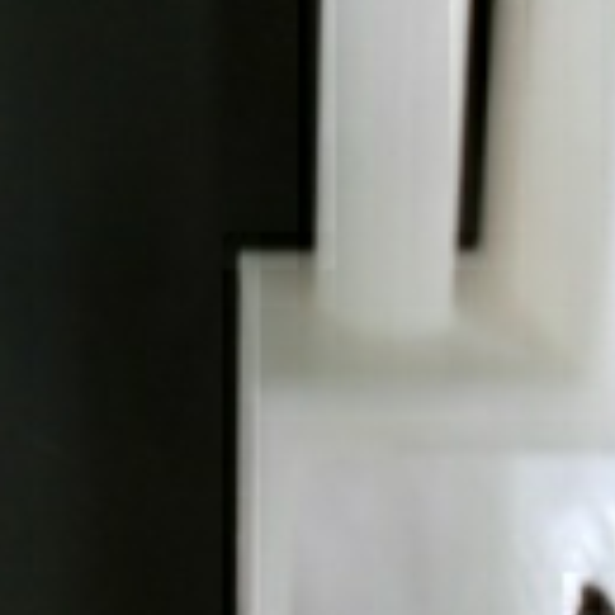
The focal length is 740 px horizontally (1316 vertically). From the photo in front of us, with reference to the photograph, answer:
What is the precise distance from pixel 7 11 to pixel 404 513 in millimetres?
67

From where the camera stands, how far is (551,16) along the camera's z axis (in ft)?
0.332

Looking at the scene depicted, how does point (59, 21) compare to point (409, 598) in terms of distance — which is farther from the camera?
point (409, 598)

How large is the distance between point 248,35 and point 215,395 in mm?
28

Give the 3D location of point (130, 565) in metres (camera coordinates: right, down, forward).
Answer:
(-0.025, 0.021, 0.106)

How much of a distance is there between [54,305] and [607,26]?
0.076 m

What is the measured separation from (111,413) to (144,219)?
0.053 feet

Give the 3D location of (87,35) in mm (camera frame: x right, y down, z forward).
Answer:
(-28, -19, 92)

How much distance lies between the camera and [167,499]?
105mm

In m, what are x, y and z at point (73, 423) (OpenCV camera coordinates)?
(-0.032, 0.009, 0.101)

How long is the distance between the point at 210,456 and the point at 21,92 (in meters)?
0.038

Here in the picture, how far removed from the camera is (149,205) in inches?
3.84

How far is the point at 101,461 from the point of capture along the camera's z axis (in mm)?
103

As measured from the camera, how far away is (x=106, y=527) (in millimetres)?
104

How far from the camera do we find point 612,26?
0.336 feet

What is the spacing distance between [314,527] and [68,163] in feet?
0.147

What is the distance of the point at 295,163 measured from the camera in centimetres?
10.0

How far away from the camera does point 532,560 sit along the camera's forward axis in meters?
0.114

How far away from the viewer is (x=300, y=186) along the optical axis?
3.98 inches
